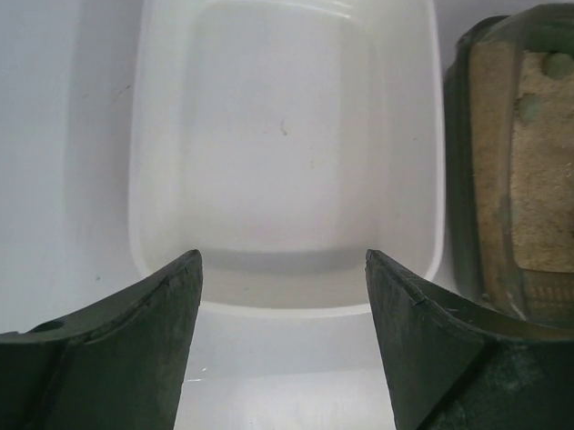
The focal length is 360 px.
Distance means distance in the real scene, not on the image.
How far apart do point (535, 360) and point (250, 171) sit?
34.3cm

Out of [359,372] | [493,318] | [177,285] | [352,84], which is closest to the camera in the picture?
[493,318]

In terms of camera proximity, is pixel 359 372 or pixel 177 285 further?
pixel 359 372

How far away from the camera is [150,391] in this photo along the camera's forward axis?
9.3 centimetres

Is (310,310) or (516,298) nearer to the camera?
(310,310)

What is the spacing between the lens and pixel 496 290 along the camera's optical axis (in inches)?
13.19

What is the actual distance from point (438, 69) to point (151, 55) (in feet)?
0.876

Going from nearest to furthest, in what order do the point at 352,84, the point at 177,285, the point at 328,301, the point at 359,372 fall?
1. the point at 177,285
2. the point at 328,301
3. the point at 359,372
4. the point at 352,84

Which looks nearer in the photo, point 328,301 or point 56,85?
point 328,301

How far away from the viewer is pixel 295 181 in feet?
1.263

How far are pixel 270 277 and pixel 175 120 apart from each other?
0.627 feet

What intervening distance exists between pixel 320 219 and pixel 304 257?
45 mm

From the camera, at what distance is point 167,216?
0.354m

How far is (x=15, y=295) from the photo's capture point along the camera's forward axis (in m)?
0.326

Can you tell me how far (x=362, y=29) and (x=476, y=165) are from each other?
0.206 meters

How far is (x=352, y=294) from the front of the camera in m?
0.334

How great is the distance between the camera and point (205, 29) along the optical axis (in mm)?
384

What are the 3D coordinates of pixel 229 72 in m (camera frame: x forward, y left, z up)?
(0.385, 0.063, 0.156)

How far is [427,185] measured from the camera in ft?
1.117

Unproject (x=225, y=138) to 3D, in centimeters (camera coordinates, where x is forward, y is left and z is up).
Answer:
(37.6, 6.6, 8.1)

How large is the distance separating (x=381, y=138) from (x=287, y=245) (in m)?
0.164

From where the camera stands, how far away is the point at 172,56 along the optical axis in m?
0.366

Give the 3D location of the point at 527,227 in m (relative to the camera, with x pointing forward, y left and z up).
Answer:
(0.421, -0.289, -0.015)
